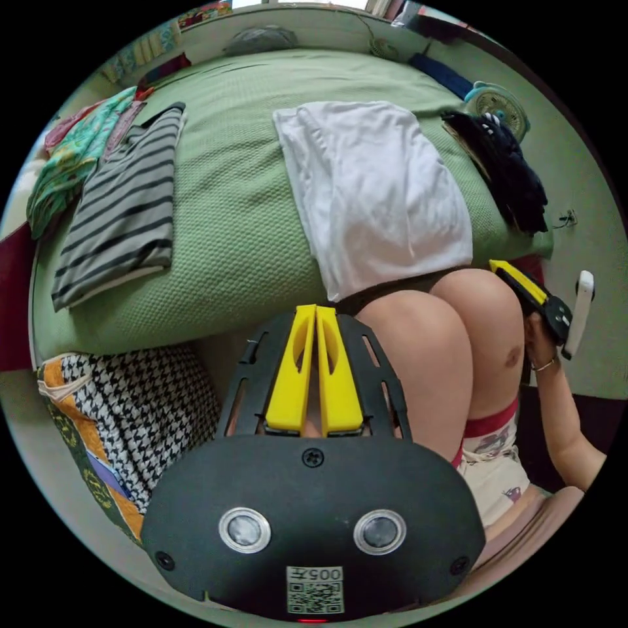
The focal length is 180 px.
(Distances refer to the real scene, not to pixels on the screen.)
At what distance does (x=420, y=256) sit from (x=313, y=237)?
19.4 centimetres

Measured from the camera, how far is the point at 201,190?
0.740 feet

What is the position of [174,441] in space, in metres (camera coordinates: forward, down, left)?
(0.358, 0.361, 0.417)

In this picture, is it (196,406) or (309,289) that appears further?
(196,406)

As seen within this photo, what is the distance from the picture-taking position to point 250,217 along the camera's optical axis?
24.4cm

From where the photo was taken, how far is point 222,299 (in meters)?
0.259

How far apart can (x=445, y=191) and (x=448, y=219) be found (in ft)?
0.220

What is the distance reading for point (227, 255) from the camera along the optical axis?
0.793 feet

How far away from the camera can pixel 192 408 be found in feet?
1.605

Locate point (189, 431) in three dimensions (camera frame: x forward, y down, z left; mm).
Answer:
(428, 363, 407)

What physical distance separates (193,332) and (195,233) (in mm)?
165

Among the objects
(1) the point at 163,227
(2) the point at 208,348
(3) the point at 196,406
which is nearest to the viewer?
(1) the point at 163,227

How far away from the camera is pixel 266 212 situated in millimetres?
249

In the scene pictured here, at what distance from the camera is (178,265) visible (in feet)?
0.739

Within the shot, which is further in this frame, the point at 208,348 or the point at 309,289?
the point at 208,348

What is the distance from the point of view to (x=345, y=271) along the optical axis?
274 millimetres

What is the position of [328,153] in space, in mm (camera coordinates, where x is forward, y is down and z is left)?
(248, -289, -19)

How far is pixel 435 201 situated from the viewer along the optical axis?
0.268 metres

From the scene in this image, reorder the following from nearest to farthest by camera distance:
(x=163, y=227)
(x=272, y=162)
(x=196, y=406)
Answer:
(x=163, y=227) → (x=272, y=162) → (x=196, y=406)

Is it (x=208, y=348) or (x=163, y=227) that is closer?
(x=163, y=227)

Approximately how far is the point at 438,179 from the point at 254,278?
41.6cm

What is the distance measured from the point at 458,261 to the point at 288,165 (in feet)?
1.180

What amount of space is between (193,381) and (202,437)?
221 mm
